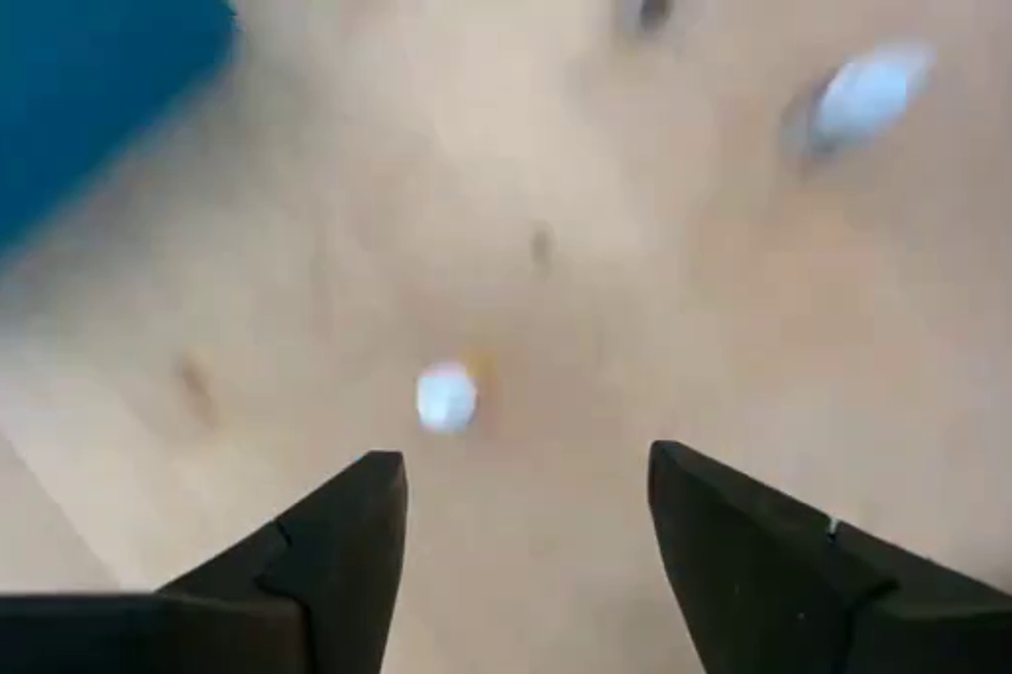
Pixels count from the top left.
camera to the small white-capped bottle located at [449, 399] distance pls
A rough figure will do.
21 cm
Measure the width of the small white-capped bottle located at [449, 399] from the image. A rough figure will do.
2 cm
